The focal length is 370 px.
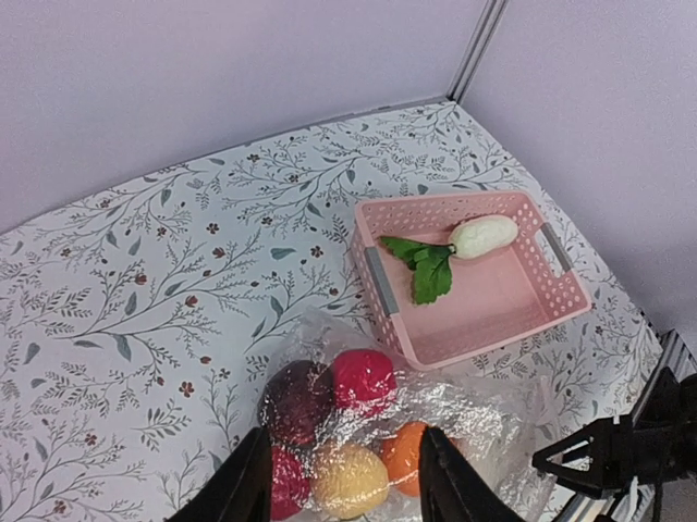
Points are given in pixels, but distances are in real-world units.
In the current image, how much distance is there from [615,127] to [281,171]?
611 mm

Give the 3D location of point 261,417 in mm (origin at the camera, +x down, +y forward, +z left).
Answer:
(148, 314, 76)

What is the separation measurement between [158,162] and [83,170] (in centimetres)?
12.0

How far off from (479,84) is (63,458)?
3.268 feet

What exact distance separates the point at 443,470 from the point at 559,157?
2.550 ft

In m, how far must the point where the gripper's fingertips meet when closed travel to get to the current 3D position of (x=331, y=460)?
0.24

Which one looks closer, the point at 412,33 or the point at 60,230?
the point at 60,230

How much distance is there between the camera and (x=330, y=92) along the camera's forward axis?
0.61m

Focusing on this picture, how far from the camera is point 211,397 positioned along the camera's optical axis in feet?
1.18

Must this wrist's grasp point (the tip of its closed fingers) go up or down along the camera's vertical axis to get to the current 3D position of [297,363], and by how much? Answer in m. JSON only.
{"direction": "down", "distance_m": 0.052}

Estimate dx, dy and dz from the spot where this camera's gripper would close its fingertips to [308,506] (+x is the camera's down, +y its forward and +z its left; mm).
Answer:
(172, 186, 33)

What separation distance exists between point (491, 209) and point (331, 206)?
0.24 metres

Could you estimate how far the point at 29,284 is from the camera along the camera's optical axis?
0.37m

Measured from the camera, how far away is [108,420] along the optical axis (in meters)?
0.32

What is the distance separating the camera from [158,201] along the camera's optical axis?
0.48 metres

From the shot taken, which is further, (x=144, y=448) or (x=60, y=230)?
(x=60, y=230)

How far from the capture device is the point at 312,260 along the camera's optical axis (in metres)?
0.48

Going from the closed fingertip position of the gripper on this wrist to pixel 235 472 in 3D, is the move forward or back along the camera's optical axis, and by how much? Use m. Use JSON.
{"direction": "back", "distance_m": 0.025}

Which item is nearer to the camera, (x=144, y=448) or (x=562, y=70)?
(x=144, y=448)

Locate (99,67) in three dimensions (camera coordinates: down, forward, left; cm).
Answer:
(-22.6, 33.8, 29.4)

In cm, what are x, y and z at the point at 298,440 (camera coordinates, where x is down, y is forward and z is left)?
(16.5, 30.1, 4.1)

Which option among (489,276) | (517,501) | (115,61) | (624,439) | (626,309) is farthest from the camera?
(626,309)

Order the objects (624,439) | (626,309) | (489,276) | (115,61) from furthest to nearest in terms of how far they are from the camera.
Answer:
(626,309), (489,276), (115,61), (624,439)

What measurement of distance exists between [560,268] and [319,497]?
0.51 meters

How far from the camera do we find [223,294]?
427 millimetres

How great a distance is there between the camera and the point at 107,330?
36.8 centimetres

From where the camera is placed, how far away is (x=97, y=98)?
0.37 meters
